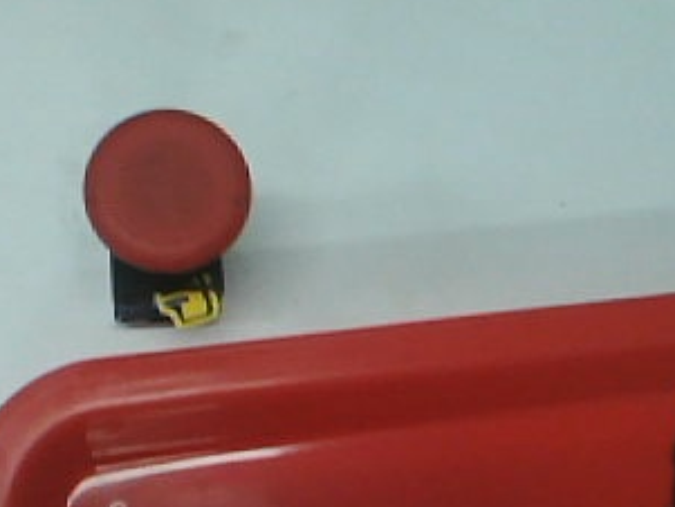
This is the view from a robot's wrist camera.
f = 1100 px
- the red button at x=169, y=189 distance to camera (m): 0.250
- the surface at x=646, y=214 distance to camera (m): 0.351
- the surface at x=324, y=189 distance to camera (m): 0.337
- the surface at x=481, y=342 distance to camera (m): 0.299
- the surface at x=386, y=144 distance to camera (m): 0.345
